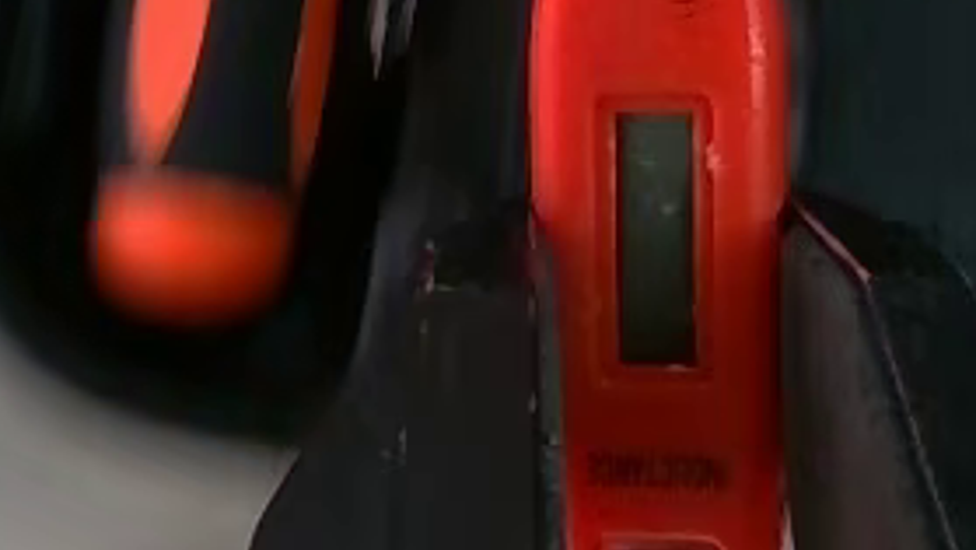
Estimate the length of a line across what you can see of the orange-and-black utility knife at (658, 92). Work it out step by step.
Actual size ≈ 1.7 cm
Edges: (533, 92), (788, 92)
Apparent size = 788 - 533 = 255 px
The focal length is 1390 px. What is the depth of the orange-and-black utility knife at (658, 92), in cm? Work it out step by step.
Distance = focal length * actual size / apparent size = 1390 * 1.7 / 255 = 9.3 cm
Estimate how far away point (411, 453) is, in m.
0.07
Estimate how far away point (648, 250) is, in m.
0.09
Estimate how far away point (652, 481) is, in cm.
9.3
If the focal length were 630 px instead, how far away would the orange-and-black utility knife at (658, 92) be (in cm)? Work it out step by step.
Distance = focal length * actual size / apparent size = 630 * 1.7 / 255 = 4.2 cm
